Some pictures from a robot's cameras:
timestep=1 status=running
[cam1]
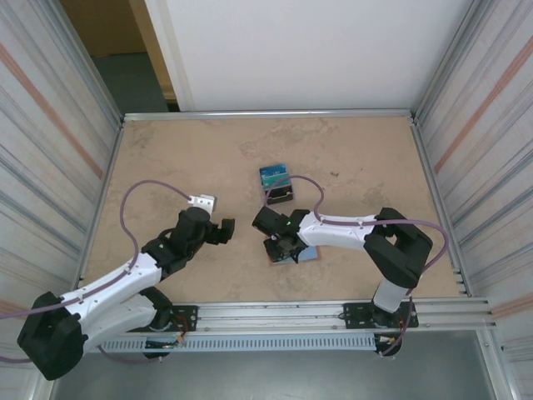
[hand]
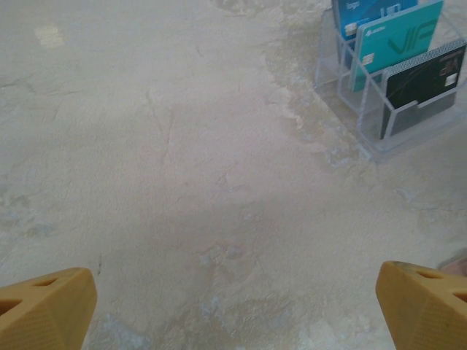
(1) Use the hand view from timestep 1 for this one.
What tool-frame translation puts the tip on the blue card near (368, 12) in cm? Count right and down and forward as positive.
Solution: 11.0, -9.0, 19.7
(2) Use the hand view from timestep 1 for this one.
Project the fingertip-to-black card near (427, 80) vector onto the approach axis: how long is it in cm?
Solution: 16.9
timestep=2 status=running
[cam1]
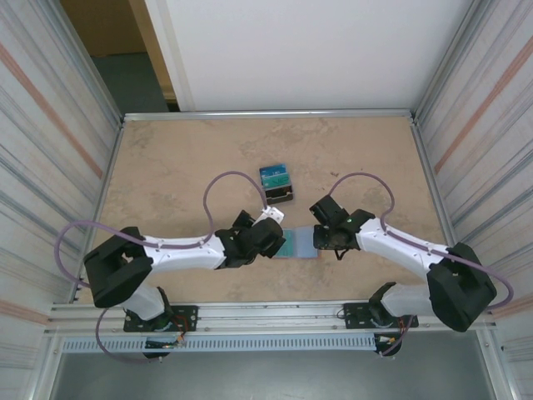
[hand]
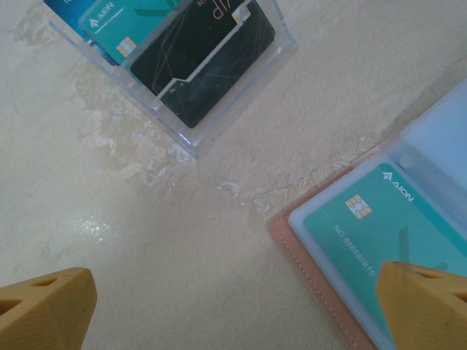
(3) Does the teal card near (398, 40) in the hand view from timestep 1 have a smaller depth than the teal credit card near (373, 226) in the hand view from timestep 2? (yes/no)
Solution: No
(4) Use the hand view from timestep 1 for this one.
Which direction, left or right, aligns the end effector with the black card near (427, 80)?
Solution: right
